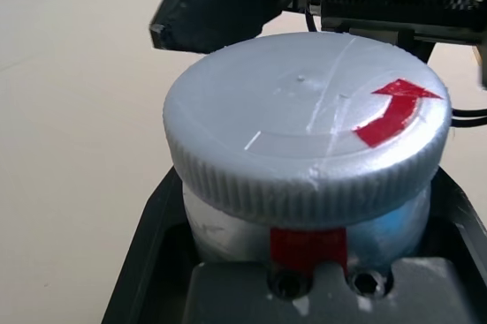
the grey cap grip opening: 2.2 in
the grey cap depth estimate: 2.6 in
